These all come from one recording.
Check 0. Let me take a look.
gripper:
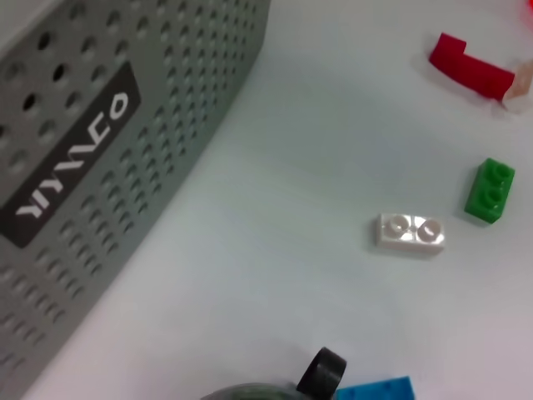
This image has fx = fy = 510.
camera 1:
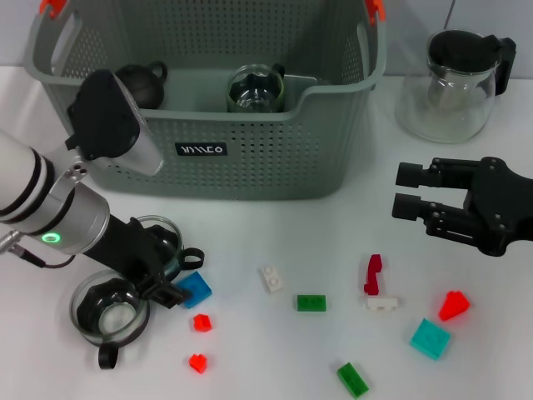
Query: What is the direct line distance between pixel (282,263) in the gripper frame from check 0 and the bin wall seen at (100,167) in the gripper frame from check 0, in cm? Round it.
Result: 11 centimetres
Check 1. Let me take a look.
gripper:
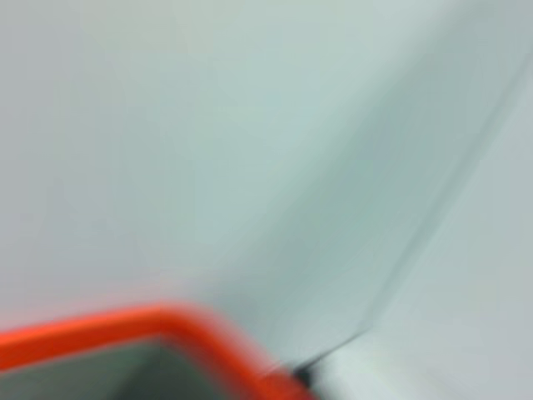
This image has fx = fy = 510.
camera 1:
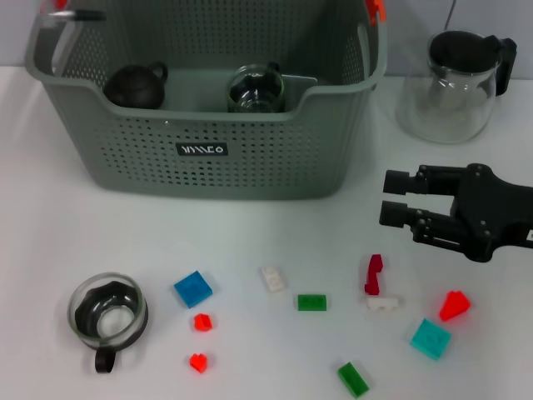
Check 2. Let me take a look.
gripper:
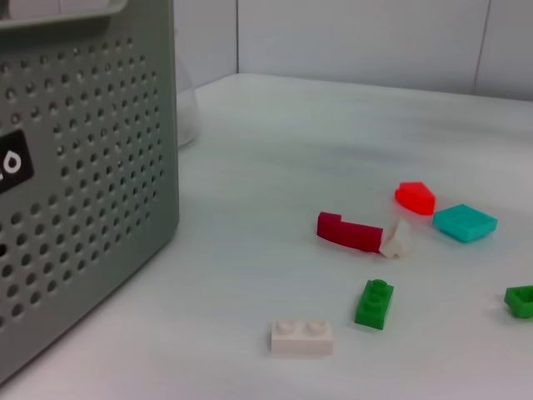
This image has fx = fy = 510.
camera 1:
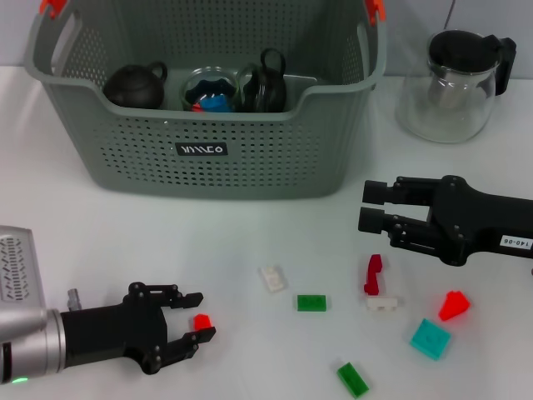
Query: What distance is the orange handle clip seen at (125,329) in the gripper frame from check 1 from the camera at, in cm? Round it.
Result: 37 centimetres
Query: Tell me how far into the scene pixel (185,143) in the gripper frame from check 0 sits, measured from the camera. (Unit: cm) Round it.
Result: 22 centimetres
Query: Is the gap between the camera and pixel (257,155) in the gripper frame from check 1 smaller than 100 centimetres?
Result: yep
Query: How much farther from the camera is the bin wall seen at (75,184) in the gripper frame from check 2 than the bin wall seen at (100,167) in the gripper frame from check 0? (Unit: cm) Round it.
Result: 9 centimetres
